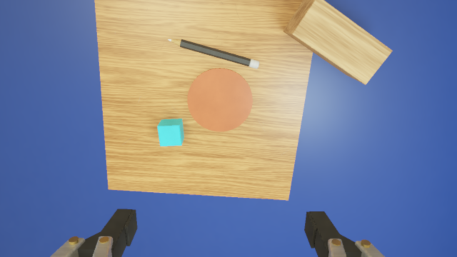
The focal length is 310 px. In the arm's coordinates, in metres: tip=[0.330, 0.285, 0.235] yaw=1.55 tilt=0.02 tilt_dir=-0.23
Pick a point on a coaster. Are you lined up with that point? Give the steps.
Coaster: pixel (220, 99)
Spot straight below the gripper: (224, 102)
Error right in the image: about -0.006 m
Error up in the image: about 0.004 m
Image right, in the arm's axes = (cos(yaw), sin(yaw)) = (cos(1.55), sin(1.55)) = (0.021, 1.000)
Image up, in the arm's axes = (-sin(yaw), cos(yaw)) = (-1.000, 0.021)
Move = error right * image right + error up * image up = -0.006 * (0.021, 1.000) + 0.004 * (-1.000, 0.021) = (-0.004, -0.006) m
Target = tip + move = (0.330, 0.285) + (-0.004, -0.006) = (0.326, 0.279) m
Length of the move = sqrt((-0.004)^2 + (-0.006)^2) = 0.007 m
Lined up (within 0.02 m)? 0.007 < 0.02, so yes
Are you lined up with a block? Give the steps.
Block: pixel (171, 132)
Spot straight below the gripper: (224, 102)
Error right in the image: about -0.072 m
Error up in the image: about -0.038 m
Image right, in the arm's axes = (cos(yaw), sin(yaw)) = (cos(1.55), sin(1.55)) = (0.021, 1.000)
Image up, in the arm's axes = (-sin(yaw), cos(yaw)) = (-1.000, 0.021)
Move = error right * image right + error up * image up = -0.072 * (0.021, 1.000) + (-0.038) * (-1.000, 0.021) = (0.036, -0.073) m
Target = tip + move = (0.330, 0.285) + (0.036, -0.073) = (0.366, 0.212) m
Length of the move = sqrt(0.036^2 + (-0.073)^2) = 0.081 m
Lined up (within 0.02 m)? 0.081 >= 0.02, so no
